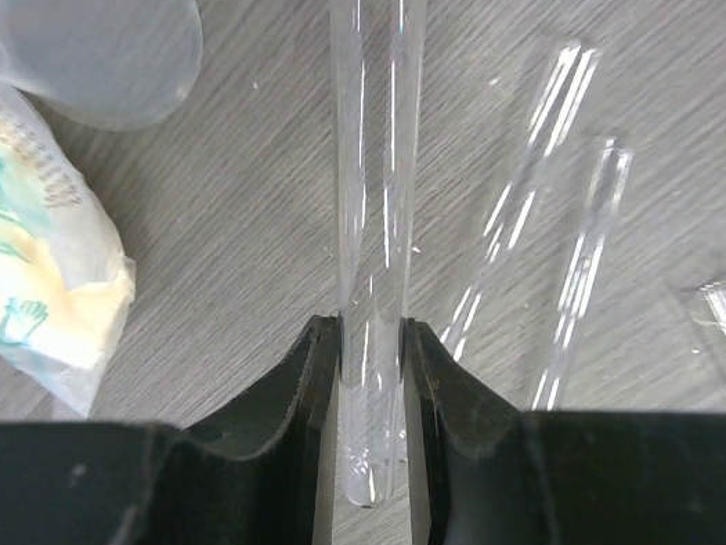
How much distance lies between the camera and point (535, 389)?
0.230m

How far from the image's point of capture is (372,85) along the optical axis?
16.5 cm

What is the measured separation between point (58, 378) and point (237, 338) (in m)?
0.064

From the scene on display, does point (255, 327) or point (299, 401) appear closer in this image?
point (299, 401)

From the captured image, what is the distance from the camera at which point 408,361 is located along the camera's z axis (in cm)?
10.5

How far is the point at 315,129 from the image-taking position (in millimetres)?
176

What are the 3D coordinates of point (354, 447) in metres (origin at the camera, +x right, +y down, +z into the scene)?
(-0.003, 0.058, 0.181)

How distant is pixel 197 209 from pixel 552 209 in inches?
4.92

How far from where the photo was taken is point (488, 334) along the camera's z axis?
8.50 inches

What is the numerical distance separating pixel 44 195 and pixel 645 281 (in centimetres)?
20.4

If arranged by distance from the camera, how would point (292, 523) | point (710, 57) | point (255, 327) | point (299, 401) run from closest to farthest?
point (292, 523), point (299, 401), point (710, 57), point (255, 327)

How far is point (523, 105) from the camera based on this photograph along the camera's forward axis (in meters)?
0.169

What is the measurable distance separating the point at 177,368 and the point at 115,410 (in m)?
0.042

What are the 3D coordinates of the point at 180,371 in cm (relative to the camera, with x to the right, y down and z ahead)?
(-7.7, 4.2, 23.4)

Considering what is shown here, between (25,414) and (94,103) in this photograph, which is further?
(25,414)

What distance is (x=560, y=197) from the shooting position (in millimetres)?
184

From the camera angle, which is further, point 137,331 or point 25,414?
point 25,414

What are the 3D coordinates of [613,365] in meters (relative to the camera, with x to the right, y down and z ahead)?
(0.104, 0.039, 0.222)

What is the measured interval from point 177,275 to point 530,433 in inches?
7.56

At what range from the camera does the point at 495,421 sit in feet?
0.250

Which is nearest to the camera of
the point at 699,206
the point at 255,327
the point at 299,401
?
the point at 299,401

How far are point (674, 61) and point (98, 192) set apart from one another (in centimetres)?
19.4

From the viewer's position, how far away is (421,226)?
19.2 centimetres
